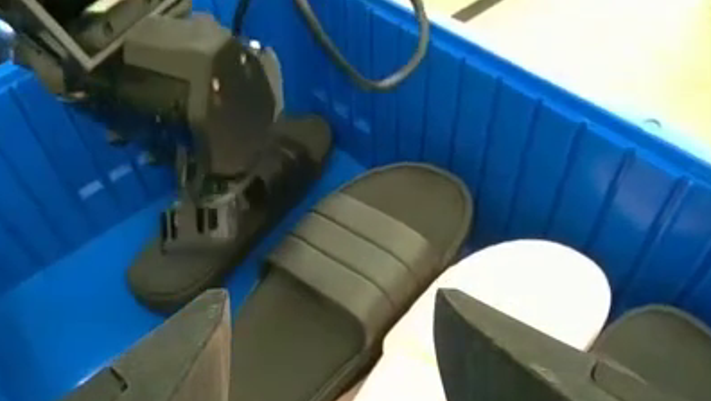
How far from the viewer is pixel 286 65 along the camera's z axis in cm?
60.0

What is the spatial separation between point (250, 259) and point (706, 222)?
1.152 feet

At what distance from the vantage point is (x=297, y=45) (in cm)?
58.3

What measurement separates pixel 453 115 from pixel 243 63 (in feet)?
0.691

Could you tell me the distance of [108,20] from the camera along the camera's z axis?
28.9 centimetres

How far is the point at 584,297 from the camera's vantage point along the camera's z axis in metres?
0.378

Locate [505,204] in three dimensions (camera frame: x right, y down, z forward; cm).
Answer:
(11.3, 0.3, 46.5)

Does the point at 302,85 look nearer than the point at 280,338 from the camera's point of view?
No

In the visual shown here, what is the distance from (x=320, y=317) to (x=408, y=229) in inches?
3.40

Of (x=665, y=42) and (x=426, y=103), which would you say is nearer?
(x=426, y=103)

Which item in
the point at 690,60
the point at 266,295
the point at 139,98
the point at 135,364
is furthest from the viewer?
the point at 690,60

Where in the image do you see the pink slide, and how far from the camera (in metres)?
(537,281), 0.386 metres

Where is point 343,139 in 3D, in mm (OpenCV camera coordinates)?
(-14, -63, 609)

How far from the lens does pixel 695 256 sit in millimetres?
360

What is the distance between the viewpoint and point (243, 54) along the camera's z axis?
29.4 centimetres

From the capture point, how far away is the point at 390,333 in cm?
38.2

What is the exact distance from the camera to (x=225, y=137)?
30.8 centimetres

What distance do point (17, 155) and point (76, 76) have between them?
8.56 inches
